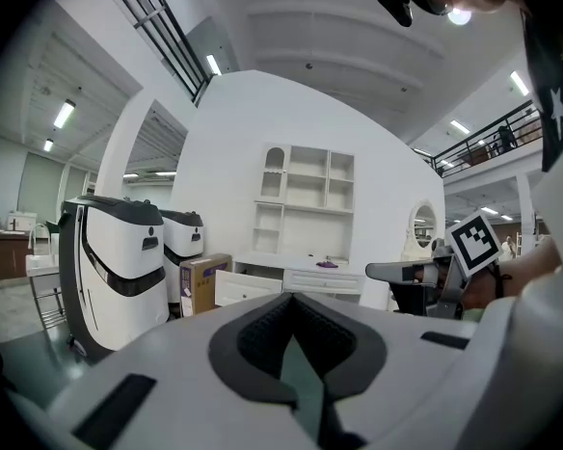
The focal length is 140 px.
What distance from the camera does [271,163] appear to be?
1.417m

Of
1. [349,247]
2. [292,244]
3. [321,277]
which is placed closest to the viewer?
[321,277]

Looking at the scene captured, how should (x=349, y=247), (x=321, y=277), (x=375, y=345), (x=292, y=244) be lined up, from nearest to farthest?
(x=375, y=345), (x=321, y=277), (x=349, y=247), (x=292, y=244)

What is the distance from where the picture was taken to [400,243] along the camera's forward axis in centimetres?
147.4

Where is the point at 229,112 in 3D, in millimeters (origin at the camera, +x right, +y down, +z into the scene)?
(-779, -1654, 1764)

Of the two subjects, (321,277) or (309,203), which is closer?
(321,277)

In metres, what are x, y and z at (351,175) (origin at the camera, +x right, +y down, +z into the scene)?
(0.738, -0.524, 1.394)

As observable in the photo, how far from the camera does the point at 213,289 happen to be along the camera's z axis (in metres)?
1.188

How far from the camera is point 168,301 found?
1049 millimetres

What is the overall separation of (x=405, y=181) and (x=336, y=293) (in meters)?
1.724

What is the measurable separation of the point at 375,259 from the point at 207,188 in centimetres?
223.0

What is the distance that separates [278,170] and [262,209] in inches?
19.17

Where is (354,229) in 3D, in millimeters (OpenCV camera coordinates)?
(702, 49, 1306)

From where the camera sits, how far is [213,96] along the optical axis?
1.831 m

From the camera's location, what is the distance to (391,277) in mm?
168

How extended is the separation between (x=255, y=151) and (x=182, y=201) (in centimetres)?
117.7

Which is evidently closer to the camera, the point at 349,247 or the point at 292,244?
the point at 349,247

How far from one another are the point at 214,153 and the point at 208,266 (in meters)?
1.460

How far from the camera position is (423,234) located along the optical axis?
144.1 cm

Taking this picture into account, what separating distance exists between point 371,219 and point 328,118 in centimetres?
145.4

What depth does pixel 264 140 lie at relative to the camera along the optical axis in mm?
1678

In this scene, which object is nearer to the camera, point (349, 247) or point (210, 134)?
point (349, 247)

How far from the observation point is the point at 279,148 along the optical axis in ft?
4.600
